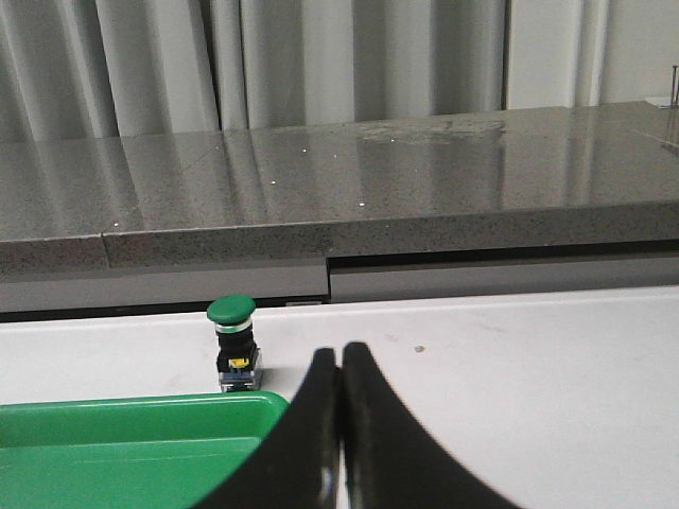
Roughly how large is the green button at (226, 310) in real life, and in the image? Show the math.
True size ≈ 3.7 cm
Edge pixels: (207, 310), (254, 310)
Size in the image = 254 − 207 = 47 px
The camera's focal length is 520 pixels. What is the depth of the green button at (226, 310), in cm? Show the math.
Depth = focal length × true size ÷ size in the image = 520 × 3.7 ÷ 47 = 40.9 cm
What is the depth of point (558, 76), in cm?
105.0
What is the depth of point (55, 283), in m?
0.571
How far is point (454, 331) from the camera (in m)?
0.498
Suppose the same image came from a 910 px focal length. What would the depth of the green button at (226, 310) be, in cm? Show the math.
Depth = focal length × true size ÷ size in the image = 910 × 3.7 ÷ 47 = 71.6 cm
